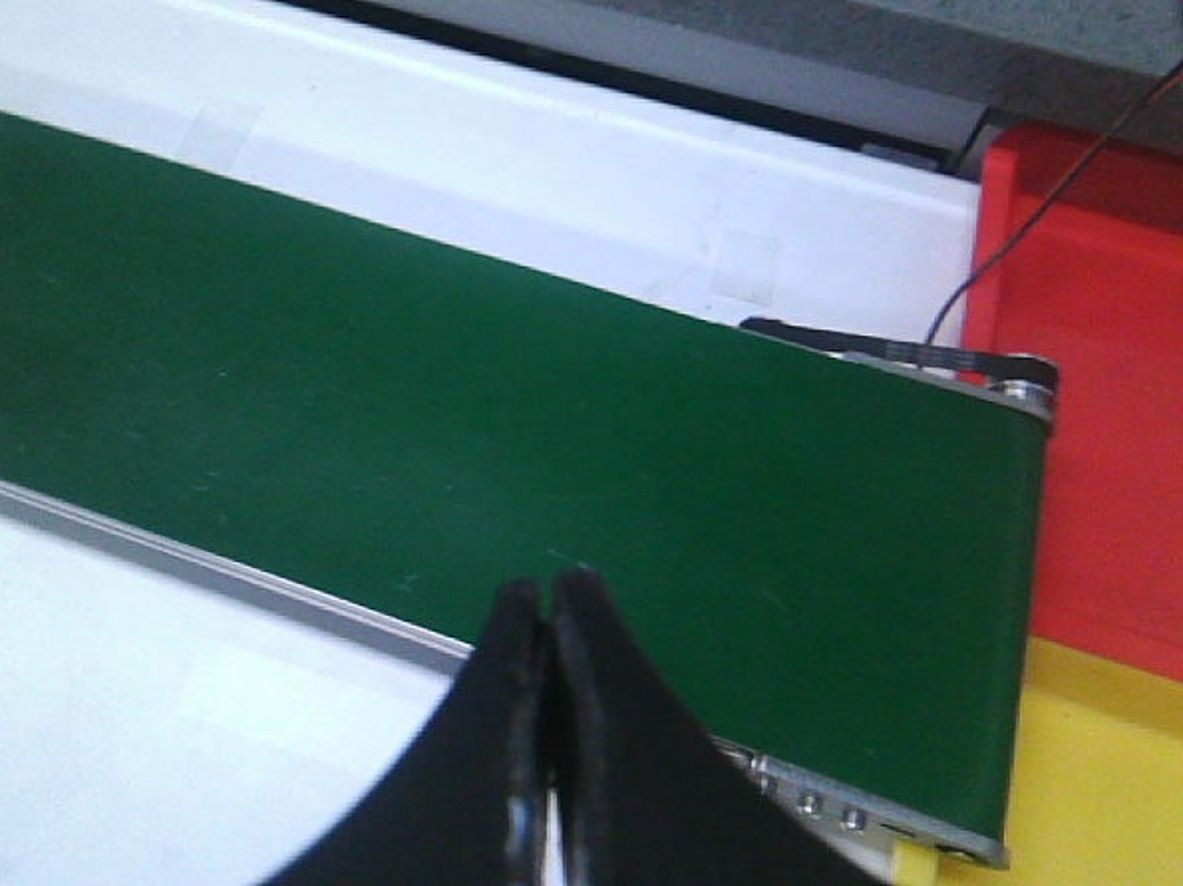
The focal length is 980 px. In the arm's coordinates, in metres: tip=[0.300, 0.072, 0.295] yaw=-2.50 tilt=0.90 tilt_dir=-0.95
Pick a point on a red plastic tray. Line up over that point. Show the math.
Red plastic tray: at (1088, 295)
Spot straight below the gripper: (549, 850)
Offset right in the picture ≈ 0.259 m
Offset up in the picture ≈ 0.242 m
Picture right, in the arm's axes = (cos(yaw), sin(yaw)) = (cos(-2.50), sin(-2.50)) = (-0.801, -0.598)
Picture up, in the arm's axes = (-sin(yaw), cos(yaw)) = (0.598, -0.801)
Move = offset right * picture right + offset up * picture up = 0.259 * (-0.801, -0.598) + 0.242 * (0.598, -0.801) = (-0.063, -0.349) m
Goal = tip + move = (0.300, 0.072) + (-0.063, -0.349) = (0.237, -0.277) m
Length of the move = sqrt((-0.063)^2 + (-0.349)^2) = 0.355 m
Lined up to begin with (within 0.02 m)? 0.355 >= 0.02, so no
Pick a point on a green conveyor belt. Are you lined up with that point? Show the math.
Green conveyor belt: at (384, 418)
Spot straight below the gripper: (549, 850)
Offset right in the picture ≈ -0.057 m
Offset up in the picture ≈ 0.141 m
Picture right, in the arm's axes = (cos(yaw), sin(yaw)) = (cos(-2.50), sin(-2.50)) = (-0.801, -0.598)
Picture up, in the arm's axes = (-sin(yaw), cos(yaw)) = (0.598, -0.801)
Move = offset right * picture right + offset up * picture up = -0.057 * (-0.801, -0.598) + 0.141 * (0.598, -0.801) = (0.130, -0.079) m
Goal = tip + move = (0.300, 0.072) + (0.130, -0.079) = (0.430, -0.007) m
Length of the move = sqrt(0.130^2 + (-0.079)^2) = 0.152 m
Lined up (within 0.02 m)? 0.152 >= 0.02, so no
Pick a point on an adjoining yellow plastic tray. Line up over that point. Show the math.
Adjoining yellow plastic tray: at (1096, 795)
Spot straight below the gripper: (549, 850)
Offset right in the picture ≈ 0.200 m
Offset up in the picture ≈ 0.023 m
Picture right, in the arm's axes = (cos(yaw), sin(yaw)) = (cos(-2.50), sin(-2.50)) = (-0.801, -0.598)
Picture up, in the arm's axes = (-sin(yaw), cos(yaw)) = (0.598, -0.801)
Move = offset right * picture right + offset up * picture up = 0.200 * (-0.801, -0.598) + 0.023 * (0.598, -0.801) = (-0.146, -0.138) m
Goal = tip + move = (0.300, 0.072) + (-0.146, -0.138) = (0.154, -0.066) m
Length of the move = sqrt((-0.146)^2 + (-0.138)^2) = 0.201 m
Lined up to begin with (within 0.02 m)? 0.201 >= 0.02, so no
